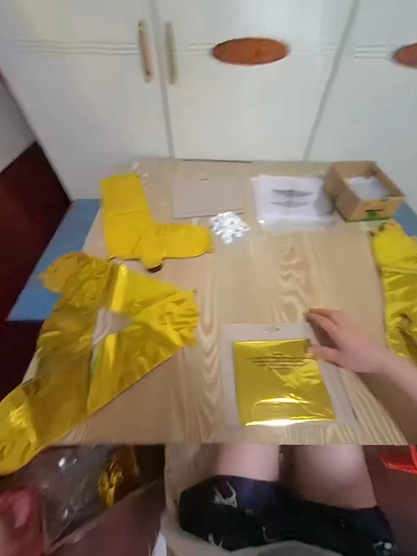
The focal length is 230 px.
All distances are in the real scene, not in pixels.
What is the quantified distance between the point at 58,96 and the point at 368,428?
1.12 metres

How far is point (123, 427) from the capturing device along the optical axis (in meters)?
0.33

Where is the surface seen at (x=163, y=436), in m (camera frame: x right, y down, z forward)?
(-0.064, 0.226, 0.333)

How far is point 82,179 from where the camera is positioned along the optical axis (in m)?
0.89

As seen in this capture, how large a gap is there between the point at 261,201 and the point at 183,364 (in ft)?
1.63

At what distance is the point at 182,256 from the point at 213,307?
15.4 centimetres

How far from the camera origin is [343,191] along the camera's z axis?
0.64 meters

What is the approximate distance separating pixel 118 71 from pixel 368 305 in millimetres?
892

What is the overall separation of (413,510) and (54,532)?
2.991ft

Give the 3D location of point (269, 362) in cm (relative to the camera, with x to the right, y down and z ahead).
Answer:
(10.3, 14.3, 39.7)

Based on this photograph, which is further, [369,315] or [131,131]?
[131,131]

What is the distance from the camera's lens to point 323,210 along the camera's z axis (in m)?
0.62

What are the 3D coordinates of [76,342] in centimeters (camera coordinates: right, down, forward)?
(-23.2, 11.2, 41.0)

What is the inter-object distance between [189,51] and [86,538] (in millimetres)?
1320

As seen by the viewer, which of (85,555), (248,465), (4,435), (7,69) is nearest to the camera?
(4,435)

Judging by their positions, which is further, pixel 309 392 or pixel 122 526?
pixel 122 526

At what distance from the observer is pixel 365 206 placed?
600 millimetres

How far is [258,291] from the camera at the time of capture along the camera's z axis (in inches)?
19.32

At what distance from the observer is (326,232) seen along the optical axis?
1.863 feet

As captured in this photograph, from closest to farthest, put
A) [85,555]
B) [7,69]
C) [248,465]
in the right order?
[248,465] < [85,555] < [7,69]

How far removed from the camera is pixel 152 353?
40.9 cm

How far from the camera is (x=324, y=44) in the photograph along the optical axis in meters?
0.61
